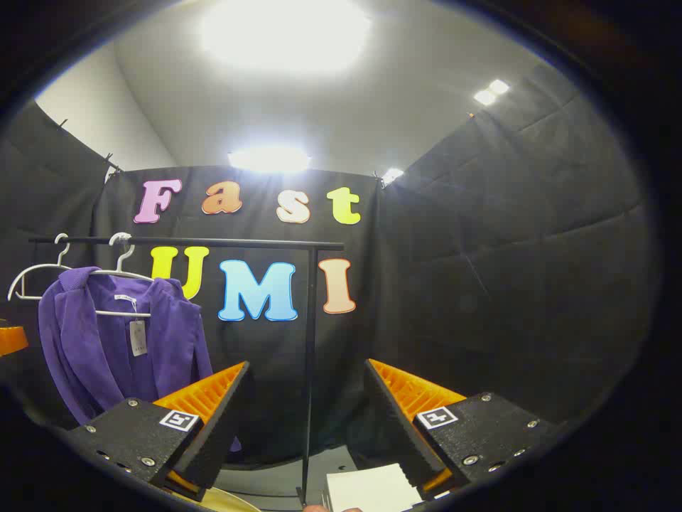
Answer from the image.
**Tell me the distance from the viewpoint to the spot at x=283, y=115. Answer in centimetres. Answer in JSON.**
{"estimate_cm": 203.2}

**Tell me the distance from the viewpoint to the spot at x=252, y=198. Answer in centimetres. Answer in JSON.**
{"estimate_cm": 115.0}

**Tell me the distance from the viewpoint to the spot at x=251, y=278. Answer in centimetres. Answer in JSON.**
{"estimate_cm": 97.7}

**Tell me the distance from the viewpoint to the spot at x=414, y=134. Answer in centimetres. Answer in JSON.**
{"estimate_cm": 247.3}

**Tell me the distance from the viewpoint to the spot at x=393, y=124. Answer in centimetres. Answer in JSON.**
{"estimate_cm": 229.8}

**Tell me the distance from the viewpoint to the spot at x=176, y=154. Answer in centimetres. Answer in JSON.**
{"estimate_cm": 229.4}

